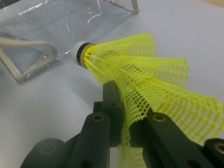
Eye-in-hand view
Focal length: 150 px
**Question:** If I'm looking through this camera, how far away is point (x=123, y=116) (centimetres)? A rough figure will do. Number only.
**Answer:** 8

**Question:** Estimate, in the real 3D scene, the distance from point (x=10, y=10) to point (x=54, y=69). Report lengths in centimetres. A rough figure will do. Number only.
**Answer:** 26

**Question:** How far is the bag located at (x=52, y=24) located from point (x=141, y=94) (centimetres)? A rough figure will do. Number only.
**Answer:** 29

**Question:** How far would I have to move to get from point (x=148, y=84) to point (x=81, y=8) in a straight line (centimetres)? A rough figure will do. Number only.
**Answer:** 30

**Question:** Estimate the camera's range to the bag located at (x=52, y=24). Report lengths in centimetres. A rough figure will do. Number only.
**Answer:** 30

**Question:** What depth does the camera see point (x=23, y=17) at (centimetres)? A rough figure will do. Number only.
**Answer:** 33

